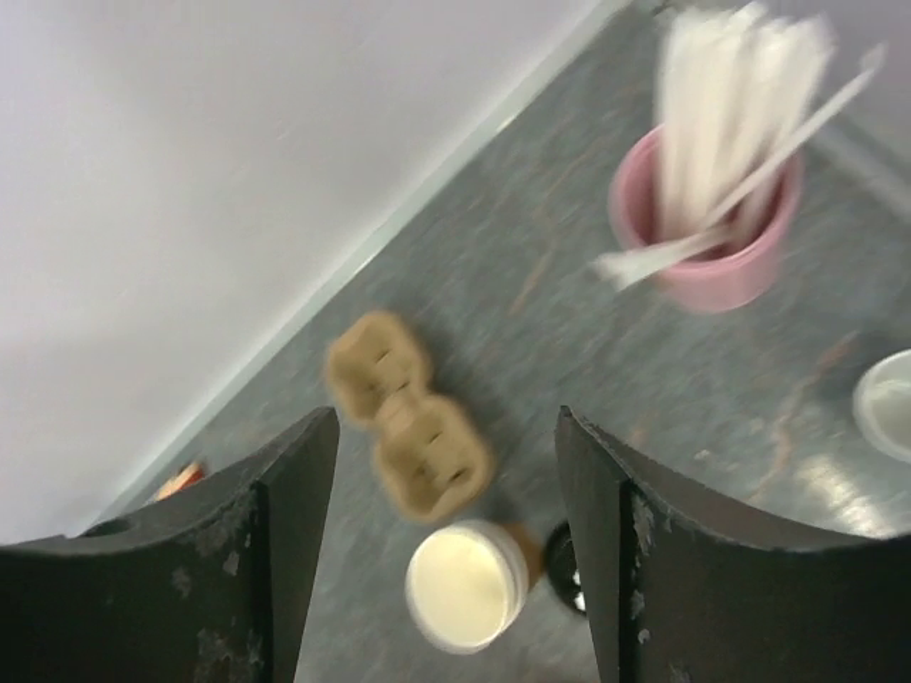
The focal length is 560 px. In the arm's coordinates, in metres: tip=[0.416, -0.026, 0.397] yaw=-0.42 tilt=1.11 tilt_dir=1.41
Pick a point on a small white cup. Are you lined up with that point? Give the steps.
Small white cup: pixel (884, 387)
Spot straight below the gripper: (656, 436)
Offset right in the picture: about 0.154 m
Offset up in the picture: about 0.028 m
Picture right, in the arm's axes = (cos(yaw), sin(yaw)) = (cos(-0.42), sin(-0.42)) = (0.913, -0.408)
Picture up, in the arm's axes = (-sin(yaw), cos(yaw)) = (0.408, 0.913)
Move = offset right * picture right + offset up * picture up = 0.154 * (0.913, -0.408) + 0.028 * (0.408, 0.913) = (0.152, -0.037) m
New position = tip + move = (0.416, -0.026) + (0.152, -0.037) = (0.568, -0.063) m
Length of the move = sqrt(0.152^2 + (-0.037)^2) = 0.156 m
Lined up (within 0.02 m)? 0.156 >= 0.02, so no
